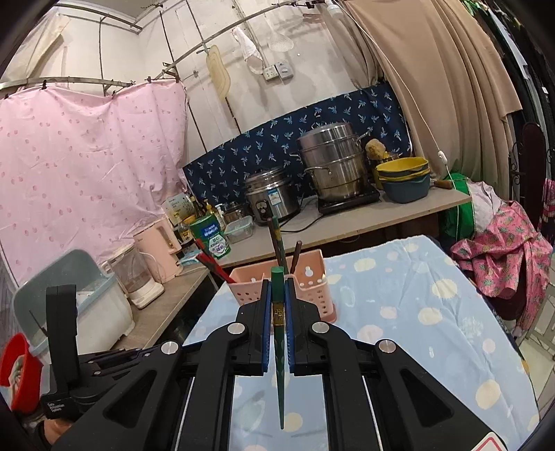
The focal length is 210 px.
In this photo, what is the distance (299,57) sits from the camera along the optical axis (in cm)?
103.4

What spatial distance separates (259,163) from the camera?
1.261 m

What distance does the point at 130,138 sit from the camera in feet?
3.099

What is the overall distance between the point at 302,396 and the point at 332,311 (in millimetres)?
184

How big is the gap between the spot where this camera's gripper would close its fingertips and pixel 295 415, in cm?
26.6

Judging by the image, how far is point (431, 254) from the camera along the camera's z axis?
45.8 cm

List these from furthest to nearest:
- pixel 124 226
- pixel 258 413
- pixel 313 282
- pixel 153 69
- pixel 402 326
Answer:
pixel 153 69, pixel 124 226, pixel 313 282, pixel 402 326, pixel 258 413

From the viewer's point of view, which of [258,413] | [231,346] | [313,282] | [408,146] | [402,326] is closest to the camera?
[231,346]

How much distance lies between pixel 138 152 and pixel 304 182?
1.030 metres

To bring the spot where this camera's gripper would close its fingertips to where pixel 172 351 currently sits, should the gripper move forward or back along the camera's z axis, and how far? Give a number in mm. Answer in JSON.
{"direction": "back", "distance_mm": 68}

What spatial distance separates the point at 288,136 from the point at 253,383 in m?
1.185

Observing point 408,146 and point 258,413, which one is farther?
point 408,146

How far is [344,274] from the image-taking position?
21.31 inches

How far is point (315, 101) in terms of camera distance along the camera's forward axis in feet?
3.773

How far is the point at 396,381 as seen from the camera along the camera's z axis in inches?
1.85

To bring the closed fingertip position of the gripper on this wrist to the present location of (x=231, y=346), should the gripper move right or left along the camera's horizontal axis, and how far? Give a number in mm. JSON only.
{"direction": "left", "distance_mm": 18}

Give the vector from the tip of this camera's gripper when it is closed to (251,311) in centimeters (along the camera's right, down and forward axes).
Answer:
(-1.4, -0.1, -3.6)

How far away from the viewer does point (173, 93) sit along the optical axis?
1.119 metres

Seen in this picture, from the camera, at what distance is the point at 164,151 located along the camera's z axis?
1.133 metres

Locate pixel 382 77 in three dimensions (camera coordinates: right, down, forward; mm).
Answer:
(608, -917, 906)

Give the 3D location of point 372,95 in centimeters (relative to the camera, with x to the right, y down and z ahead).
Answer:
(52.5, -77.5, 94.4)

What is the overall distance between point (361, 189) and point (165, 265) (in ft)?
2.970

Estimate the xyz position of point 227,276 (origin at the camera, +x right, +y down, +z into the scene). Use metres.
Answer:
(-0.096, 0.082, 0.391)

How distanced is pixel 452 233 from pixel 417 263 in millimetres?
524

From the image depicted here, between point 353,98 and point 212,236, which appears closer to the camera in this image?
point 212,236

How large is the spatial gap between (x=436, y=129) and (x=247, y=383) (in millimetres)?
1324

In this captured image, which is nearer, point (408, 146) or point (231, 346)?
point (231, 346)
